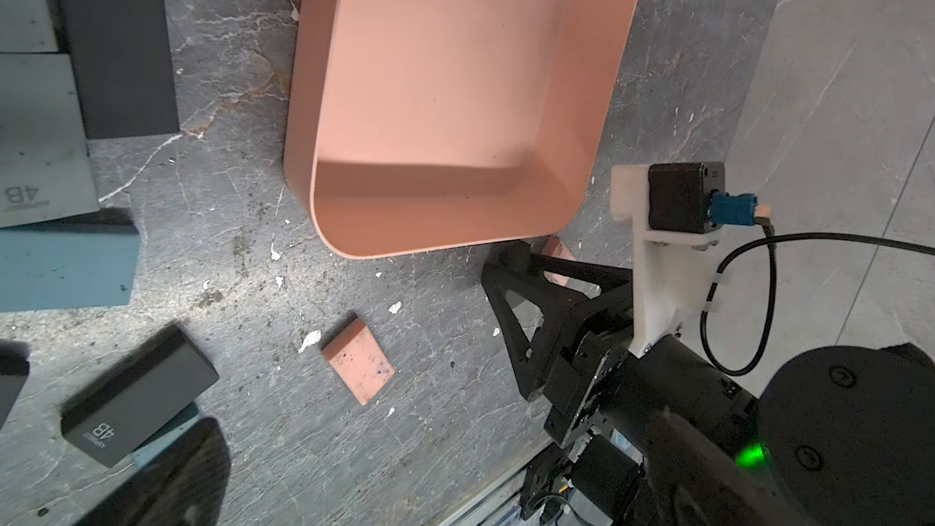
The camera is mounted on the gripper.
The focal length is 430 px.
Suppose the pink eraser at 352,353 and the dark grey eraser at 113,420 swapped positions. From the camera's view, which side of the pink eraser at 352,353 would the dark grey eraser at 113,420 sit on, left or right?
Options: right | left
right
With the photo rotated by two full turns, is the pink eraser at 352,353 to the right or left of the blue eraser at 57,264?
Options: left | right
right
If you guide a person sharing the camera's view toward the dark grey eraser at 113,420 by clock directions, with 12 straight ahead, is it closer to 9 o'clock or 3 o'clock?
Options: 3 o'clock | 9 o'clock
9 o'clock
